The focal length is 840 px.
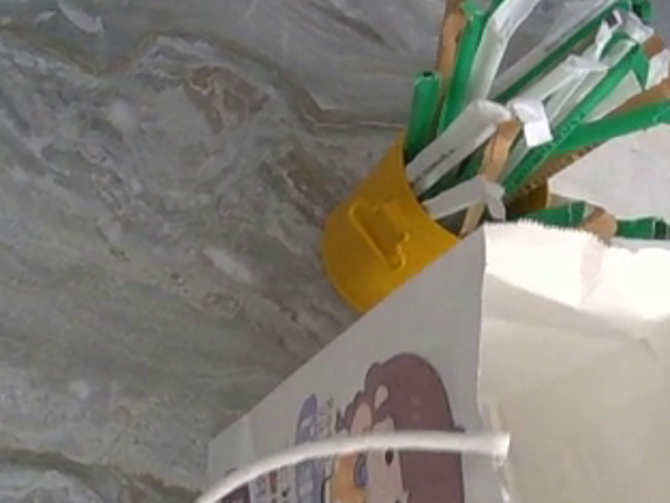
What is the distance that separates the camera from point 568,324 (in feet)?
0.979

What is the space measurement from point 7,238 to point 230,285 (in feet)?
0.401

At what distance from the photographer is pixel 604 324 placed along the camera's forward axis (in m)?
0.292

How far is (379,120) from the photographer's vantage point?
60.0 centimetres

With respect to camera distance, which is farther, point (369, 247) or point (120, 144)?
point (120, 144)

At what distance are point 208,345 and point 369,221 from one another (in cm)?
11.5

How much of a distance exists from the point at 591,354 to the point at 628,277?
0.236 ft

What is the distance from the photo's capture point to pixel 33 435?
1.395 feet

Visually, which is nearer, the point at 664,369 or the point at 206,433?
the point at 664,369

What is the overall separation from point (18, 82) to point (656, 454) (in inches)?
15.83

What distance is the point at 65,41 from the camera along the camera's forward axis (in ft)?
1.738

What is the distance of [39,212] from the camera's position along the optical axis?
47.7cm

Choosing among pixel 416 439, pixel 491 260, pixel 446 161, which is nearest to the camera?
pixel 416 439

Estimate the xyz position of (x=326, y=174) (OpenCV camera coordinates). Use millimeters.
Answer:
(-5, -50, 562)

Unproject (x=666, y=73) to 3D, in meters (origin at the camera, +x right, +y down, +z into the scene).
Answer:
(0.164, -0.088, 0.414)

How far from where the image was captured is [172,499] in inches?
17.18

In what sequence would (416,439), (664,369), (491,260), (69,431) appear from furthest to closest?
(69,431) → (664,369) → (491,260) → (416,439)

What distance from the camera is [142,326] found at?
1.546 feet

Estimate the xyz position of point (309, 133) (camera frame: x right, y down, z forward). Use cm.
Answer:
(-1.6, -7.7, 57.1)

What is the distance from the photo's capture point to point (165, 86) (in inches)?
21.43

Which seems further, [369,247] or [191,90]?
[191,90]

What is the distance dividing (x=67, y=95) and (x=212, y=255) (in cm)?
12.6

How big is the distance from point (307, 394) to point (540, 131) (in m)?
0.149
